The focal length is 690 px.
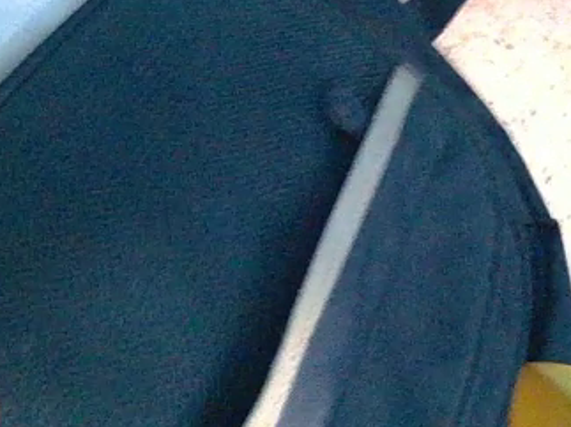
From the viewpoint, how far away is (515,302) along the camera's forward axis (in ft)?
0.748

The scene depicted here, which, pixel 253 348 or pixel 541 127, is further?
pixel 541 127

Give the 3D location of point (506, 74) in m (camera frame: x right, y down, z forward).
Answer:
(0.109, -0.069, 0.343)

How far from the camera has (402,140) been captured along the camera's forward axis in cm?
22.6

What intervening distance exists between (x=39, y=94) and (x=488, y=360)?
0.505 feet

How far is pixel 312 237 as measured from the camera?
0.661ft

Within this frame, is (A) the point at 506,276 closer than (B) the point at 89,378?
No

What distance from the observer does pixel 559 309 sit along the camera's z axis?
0.242m

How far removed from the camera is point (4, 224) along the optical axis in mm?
172

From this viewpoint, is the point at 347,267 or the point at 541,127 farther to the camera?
the point at 541,127

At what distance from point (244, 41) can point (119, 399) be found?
11.2 cm

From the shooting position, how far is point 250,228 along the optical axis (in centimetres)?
19.6

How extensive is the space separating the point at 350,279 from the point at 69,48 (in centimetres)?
10.5

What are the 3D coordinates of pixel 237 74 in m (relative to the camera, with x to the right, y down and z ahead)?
(-0.015, -0.043, 0.208)

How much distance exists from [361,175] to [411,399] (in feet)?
0.217

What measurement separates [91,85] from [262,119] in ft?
0.169

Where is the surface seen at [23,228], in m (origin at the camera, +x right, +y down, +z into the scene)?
(-0.067, 0.004, 0.174)

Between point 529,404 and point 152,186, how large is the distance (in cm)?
12.2

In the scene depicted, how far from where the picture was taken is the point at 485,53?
342 mm

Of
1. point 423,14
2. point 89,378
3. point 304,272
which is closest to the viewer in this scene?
point 89,378

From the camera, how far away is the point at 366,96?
0.737ft

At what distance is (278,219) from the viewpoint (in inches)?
7.86

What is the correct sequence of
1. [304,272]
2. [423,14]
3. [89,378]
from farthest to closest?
1. [423,14]
2. [304,272]
3. [89,378]
